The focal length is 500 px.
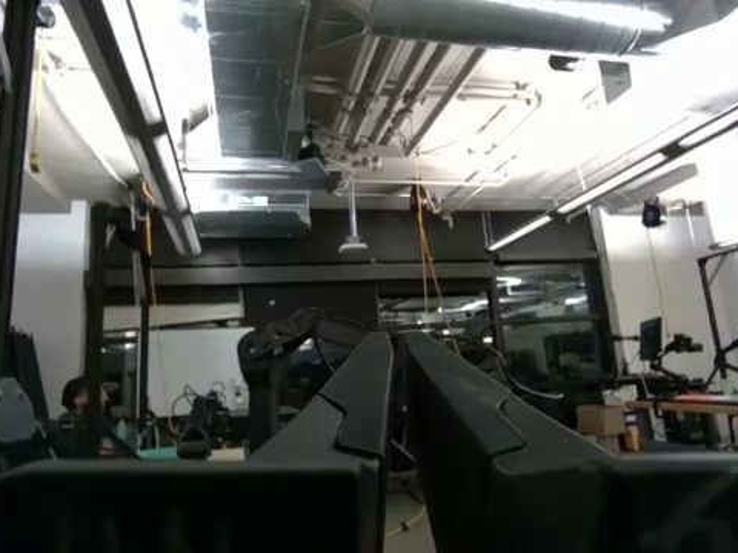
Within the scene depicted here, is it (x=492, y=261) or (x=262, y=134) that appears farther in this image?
(x=492, y=261)

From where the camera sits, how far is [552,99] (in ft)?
11.433

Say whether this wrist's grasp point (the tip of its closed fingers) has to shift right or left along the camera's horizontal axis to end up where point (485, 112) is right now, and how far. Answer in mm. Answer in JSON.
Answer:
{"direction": "right", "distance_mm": 830}

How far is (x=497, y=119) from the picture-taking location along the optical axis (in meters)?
3.684

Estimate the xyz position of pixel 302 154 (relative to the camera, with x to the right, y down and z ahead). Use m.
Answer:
(-0.488, -0.890, 3.613)

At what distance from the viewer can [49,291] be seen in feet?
11.660

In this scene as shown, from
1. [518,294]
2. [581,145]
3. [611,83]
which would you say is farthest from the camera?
[518,294]

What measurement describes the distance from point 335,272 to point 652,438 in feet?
10.038

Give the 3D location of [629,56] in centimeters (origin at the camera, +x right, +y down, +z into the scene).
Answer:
(127.5, -108.1, 243.8)

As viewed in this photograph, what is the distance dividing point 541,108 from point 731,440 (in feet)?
8.914

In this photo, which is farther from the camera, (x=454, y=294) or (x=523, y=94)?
(x=454, y=294)

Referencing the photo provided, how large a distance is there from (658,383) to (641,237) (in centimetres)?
210.3

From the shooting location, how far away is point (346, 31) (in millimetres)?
2333

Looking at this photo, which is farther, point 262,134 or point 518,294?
point 518,294

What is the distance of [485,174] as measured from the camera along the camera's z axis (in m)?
4.536

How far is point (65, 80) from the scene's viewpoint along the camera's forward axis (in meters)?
2.975

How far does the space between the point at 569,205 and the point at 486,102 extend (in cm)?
186.7

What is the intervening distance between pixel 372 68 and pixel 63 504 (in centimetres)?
322.9

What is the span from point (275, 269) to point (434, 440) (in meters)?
5.039

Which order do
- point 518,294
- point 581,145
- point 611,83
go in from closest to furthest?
point 611,83, point 581,145, point 518,294

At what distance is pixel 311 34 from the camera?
234.2 cm

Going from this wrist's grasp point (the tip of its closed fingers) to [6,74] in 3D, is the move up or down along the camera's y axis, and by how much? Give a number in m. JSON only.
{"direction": "up", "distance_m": 0.314}

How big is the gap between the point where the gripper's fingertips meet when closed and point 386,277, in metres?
5.053

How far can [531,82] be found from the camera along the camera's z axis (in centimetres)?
329.7

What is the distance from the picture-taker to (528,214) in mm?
5473

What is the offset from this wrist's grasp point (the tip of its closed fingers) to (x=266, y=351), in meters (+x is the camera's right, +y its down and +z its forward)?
(-0.159, 0.092, 0.624)

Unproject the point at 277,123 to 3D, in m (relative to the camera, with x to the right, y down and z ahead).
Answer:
(-0.570, -0.952, 3.078)
